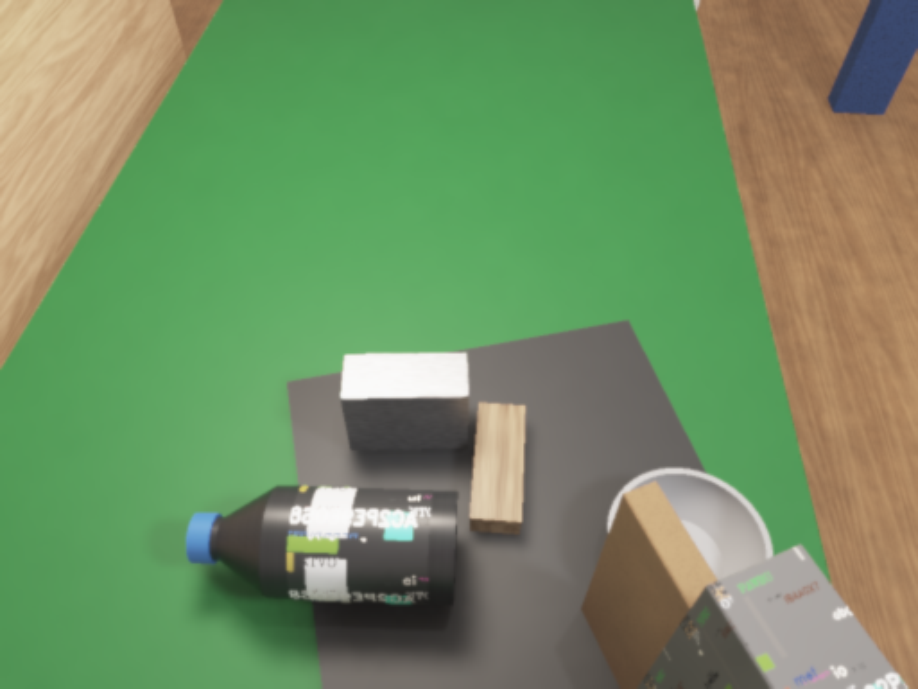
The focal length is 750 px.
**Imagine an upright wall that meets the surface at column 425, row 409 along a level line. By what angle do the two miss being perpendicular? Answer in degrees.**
90

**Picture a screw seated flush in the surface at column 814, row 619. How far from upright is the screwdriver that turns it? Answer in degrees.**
0

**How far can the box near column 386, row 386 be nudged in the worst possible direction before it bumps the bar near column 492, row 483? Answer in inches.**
0.2

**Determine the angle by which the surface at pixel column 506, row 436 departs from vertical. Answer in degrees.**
90

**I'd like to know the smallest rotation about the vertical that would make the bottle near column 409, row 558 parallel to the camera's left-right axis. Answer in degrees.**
2

